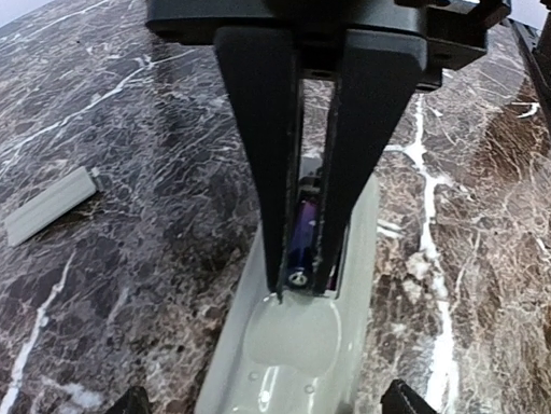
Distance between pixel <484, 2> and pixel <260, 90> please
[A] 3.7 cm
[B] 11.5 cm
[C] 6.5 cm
C
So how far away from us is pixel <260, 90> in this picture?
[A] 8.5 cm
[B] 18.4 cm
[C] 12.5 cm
A
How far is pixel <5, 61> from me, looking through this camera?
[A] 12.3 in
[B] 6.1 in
A
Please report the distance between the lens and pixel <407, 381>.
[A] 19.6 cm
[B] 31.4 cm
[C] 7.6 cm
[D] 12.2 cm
D
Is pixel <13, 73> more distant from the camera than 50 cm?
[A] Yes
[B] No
B
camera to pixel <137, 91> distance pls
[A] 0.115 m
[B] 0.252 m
B
